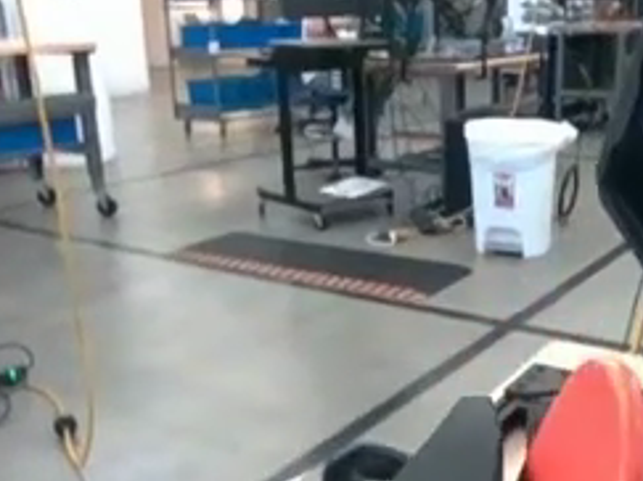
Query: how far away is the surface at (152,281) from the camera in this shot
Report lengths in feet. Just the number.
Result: 13
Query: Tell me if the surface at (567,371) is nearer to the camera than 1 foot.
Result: Nope.
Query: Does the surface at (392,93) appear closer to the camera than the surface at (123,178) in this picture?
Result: Yep.
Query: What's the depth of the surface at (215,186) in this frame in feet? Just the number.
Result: 18
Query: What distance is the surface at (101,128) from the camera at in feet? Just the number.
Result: 18
